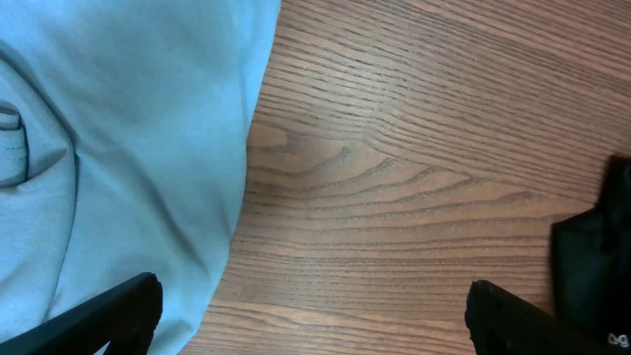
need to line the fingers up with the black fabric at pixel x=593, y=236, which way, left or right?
right
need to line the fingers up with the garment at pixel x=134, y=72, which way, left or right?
left
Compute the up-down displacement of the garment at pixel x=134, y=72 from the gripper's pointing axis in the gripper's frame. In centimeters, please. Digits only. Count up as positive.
5.0
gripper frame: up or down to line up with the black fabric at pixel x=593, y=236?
down
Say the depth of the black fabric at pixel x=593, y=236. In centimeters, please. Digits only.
24.1
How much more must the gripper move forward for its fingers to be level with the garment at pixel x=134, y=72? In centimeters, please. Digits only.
9.7
